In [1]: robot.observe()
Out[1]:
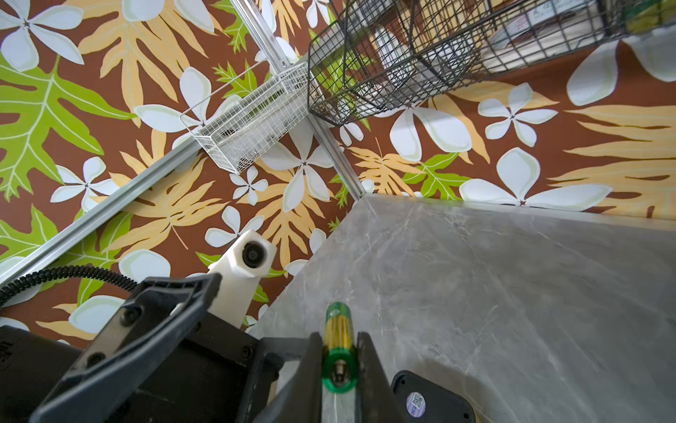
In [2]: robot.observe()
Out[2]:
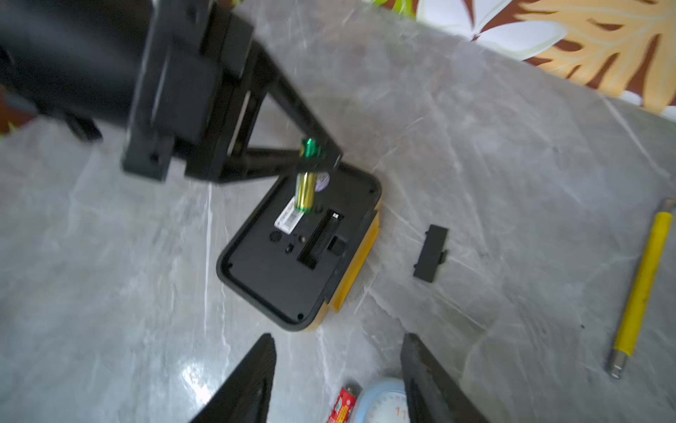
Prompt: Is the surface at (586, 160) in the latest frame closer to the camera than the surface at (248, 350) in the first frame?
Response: No.

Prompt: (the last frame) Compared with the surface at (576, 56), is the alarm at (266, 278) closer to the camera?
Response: Yes.

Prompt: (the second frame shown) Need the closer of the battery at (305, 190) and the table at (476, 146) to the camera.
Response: battery

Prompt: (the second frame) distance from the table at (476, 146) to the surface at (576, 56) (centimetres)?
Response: 21.2

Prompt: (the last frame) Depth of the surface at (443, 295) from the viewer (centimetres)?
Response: 21.6

